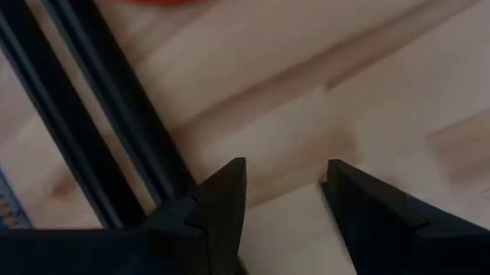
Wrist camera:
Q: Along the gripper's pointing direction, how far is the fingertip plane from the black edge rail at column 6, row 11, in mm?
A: 102
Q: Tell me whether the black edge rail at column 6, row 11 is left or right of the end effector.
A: left
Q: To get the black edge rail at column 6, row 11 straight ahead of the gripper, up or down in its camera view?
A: up
